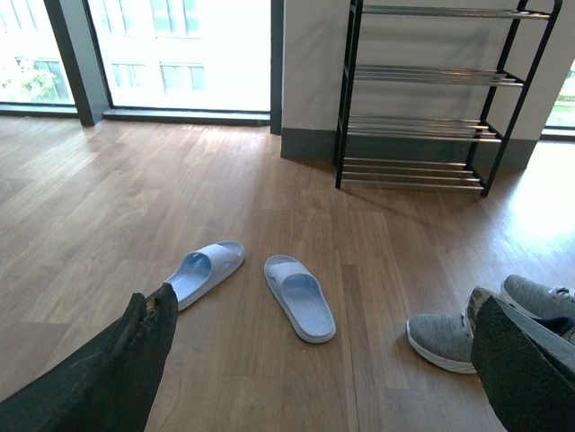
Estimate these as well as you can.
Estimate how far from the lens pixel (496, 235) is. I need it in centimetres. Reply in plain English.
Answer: Pixel (496, 235) is at a depth of 95.7 cm.
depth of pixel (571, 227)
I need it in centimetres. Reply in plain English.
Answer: The z-distance from the camera to pixel (571, 227) is 100.0 cm.
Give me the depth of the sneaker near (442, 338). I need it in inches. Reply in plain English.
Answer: The camera is separated from the sneaker near (442, 338) by 25.4 in.
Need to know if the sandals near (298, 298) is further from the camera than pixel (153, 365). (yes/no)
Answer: yes
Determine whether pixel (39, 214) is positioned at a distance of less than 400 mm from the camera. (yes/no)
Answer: no
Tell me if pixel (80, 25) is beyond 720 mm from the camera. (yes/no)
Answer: yes
